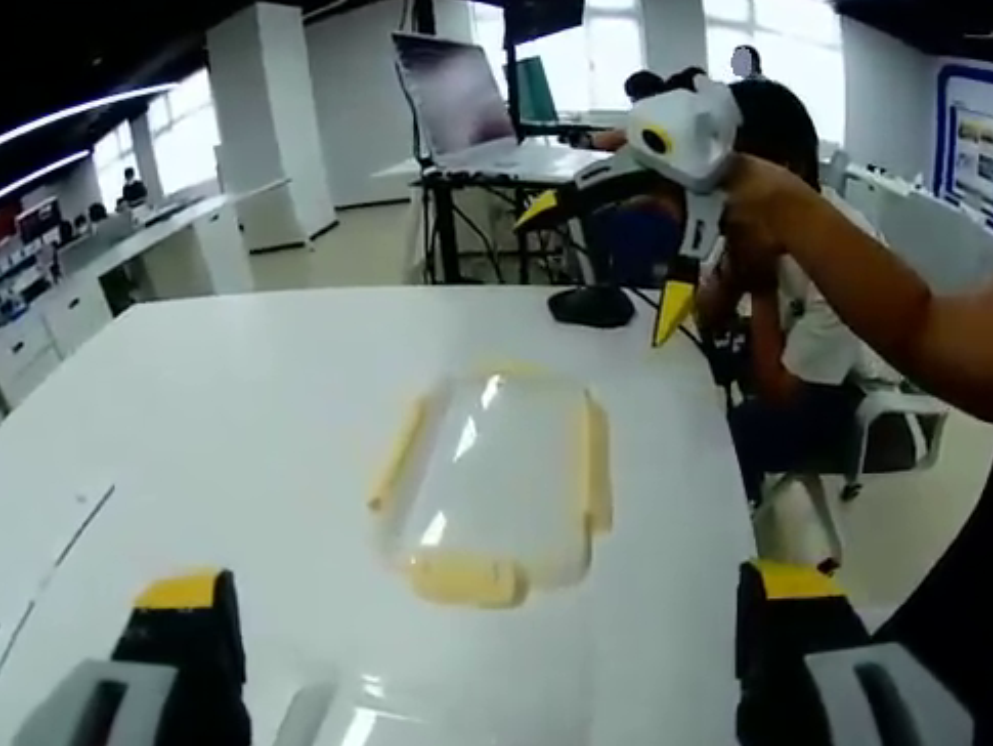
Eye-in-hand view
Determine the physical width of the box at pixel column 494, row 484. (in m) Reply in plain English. Roughly 0.169 meters.
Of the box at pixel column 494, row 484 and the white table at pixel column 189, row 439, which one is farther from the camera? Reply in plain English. That's the white table.
